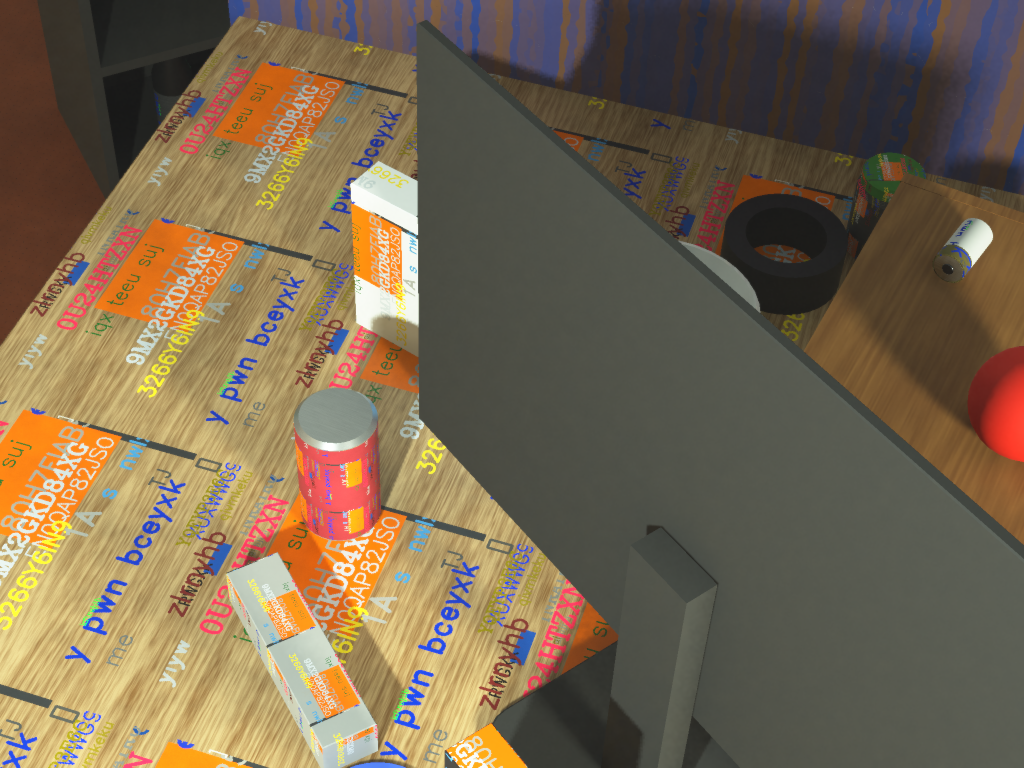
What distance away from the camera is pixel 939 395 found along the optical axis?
1282 mm

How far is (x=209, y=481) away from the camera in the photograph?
1.53 m

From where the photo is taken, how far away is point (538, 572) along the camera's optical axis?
1.47 meters

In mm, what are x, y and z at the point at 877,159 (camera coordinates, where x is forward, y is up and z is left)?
(1688, 209, -340)

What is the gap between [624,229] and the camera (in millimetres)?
1037

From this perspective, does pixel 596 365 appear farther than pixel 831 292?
No

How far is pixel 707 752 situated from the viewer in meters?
1.35

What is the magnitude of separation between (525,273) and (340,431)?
0.30m

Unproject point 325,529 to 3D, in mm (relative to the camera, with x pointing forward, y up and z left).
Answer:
(1475, -118, 152)

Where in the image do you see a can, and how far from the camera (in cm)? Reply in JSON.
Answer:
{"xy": [338, 463], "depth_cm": 141.2}

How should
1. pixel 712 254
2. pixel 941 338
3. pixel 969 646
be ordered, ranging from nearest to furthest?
pixel 969 646, pixel 941 338, pixel 712 254

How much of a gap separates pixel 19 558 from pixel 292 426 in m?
0.26

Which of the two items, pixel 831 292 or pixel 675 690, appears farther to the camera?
pixel 831 292

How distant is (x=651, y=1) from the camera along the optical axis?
178.5 cm

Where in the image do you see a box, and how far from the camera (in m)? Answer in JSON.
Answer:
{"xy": [302, 663], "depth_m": 1.362}

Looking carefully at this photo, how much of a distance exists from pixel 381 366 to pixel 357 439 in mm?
226

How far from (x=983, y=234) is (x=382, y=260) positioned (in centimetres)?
51.2

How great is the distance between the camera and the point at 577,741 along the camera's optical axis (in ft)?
4.45

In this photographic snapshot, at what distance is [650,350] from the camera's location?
1.07 meters
